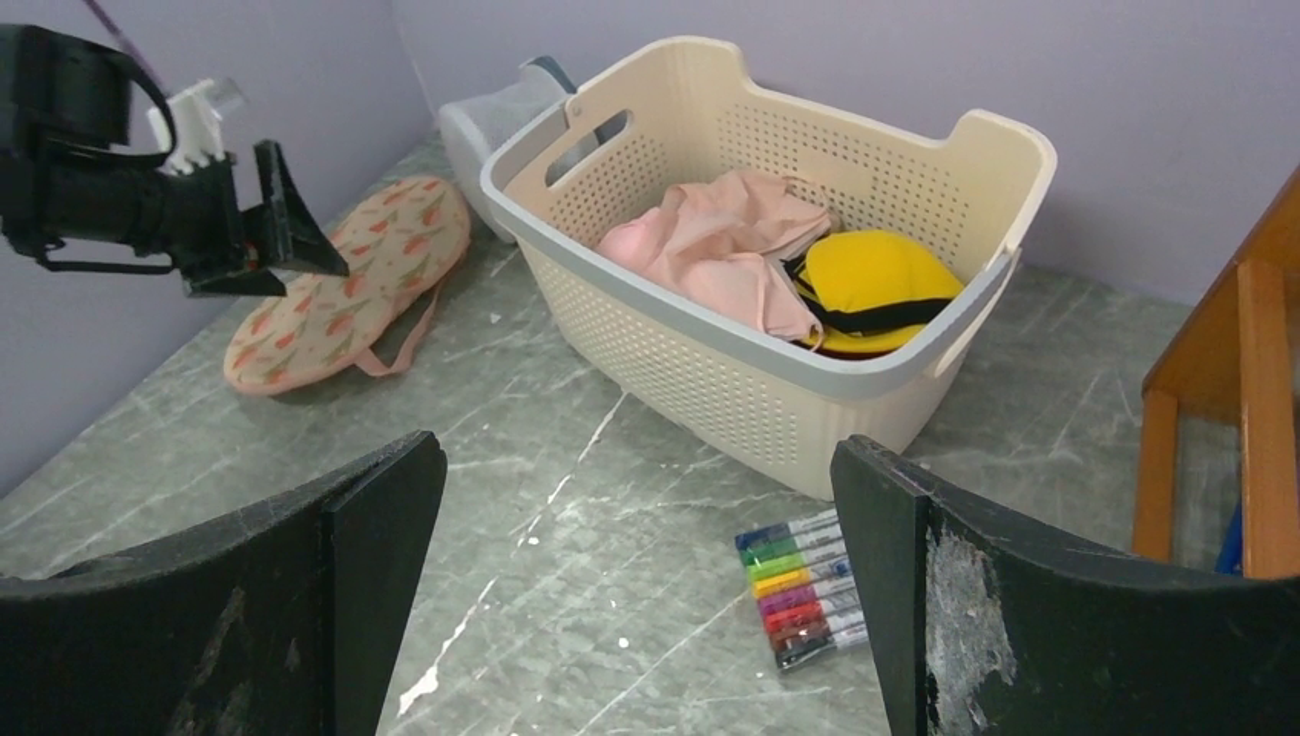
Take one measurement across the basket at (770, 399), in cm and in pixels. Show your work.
Real size ≈ 29.7 cm
Edge pixels: (645, 404), (814, 103)
Apparent size = √((814 − 645)² + (404 − 103)²) = 345 px
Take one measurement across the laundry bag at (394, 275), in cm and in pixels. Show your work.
Real size ≈ 27.5 cm
Edge pixels: (280, 392), (465, 204)
Apparent size = √((465 − 280)² + (392 − 204)²) = 264 px
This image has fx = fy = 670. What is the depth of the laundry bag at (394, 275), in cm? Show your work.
Depth = focal length × real size / apparent size = 670 × 27.5 / 264 = 69.8 cm
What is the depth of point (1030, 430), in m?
0.531
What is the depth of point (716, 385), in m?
0.464
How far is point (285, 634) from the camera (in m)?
0.087
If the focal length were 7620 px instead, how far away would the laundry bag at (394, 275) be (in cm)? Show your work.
Depth = focal length × real size / apparent size = 7620 × 27.5 / 264 = 793.8 cm
